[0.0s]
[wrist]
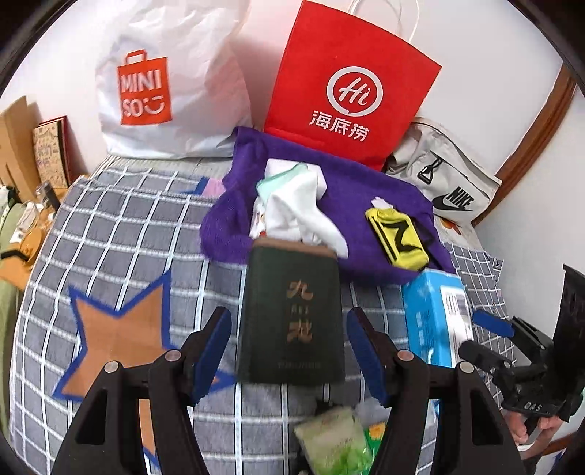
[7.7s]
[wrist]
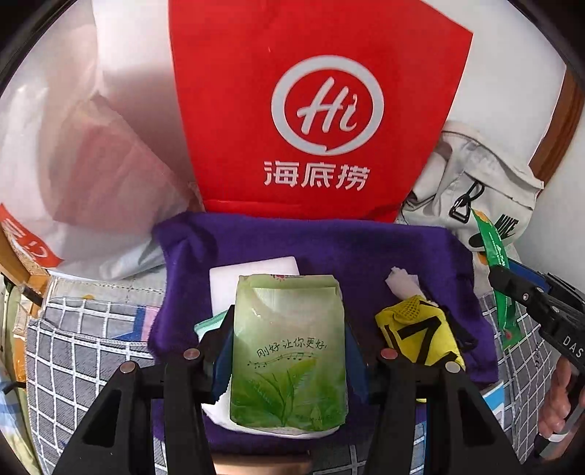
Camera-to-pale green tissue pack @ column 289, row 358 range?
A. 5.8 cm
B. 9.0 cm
B.
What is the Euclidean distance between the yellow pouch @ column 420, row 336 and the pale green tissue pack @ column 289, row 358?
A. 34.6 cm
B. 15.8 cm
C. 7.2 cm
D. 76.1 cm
B.
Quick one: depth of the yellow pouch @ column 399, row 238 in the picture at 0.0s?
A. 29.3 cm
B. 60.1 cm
A.
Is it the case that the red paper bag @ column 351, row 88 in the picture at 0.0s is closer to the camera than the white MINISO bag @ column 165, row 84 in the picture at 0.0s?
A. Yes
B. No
B.
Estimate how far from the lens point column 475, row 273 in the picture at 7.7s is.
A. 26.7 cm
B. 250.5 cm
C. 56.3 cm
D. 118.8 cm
A.
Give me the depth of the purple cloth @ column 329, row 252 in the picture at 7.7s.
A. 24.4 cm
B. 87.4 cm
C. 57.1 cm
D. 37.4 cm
A.
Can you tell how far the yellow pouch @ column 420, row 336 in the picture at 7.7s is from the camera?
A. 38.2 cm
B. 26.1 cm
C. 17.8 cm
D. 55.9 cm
C.
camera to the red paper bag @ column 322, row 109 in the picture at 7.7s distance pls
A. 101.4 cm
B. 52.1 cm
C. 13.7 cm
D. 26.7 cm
C.
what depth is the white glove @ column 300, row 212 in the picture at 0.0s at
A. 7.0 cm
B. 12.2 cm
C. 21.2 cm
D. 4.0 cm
C.
